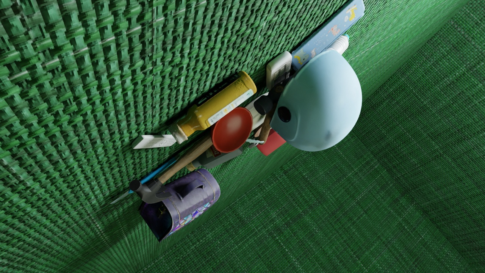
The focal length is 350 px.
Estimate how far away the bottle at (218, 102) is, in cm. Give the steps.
Endpoints: (172, 135), (251, 78)
Real span: about 19.1 cm
Span in pixels = sqrt((251 - 172)^2 + (135 - 78)^2) = 97 px
Distance from the camera = focal length * real span / span in pixels = 350 * 19.1 / 97 = 68.9 cm
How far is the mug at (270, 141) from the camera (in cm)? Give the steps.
Endpoints: (279, 135), (262, 153)
Real span: about 9.4 cm
Span in pixels = sqrt((279 - 262)^2 + (153 - 135)^2) = 25 px
Distance from the camera = focal length * real span / span in pixels = 350 * 9.4 / 25 = 131.6 cm
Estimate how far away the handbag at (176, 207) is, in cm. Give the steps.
Endpoints: (147, 226), (214, 178)
Real span: about 25.4 cm
Span in pixels = sqrt((214 - 147)^2 + (226 - 178)^2) = 82 px
Distance from the camera = focal length * real span / span in pixels = 350 * 25.4 / 82 = 108.4 cm
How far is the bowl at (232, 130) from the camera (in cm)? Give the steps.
Endpoints: (213, 145), (252, 116)
Real span: about 11.8 cm
Span in pixels = sqrt((252 - 213)^2 + (145 - 116)^2) = 49 px
Distance from the camera = focal length * real span / span in pixels = 350 * 11.8 / 49 = 84.3 cm
